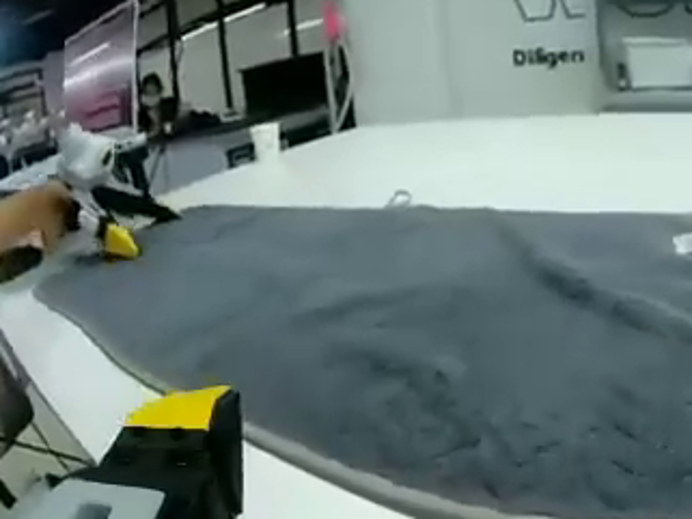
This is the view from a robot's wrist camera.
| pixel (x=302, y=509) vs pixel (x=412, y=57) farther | Pixel (x=412, y=57) |
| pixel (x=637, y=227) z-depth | 33.3 cm |
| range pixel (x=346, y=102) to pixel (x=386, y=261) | 282.5 cm |
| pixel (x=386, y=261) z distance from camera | 38.4 cm |
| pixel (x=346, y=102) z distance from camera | 300.1 cm |
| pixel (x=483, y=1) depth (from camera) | 246.5 cm |
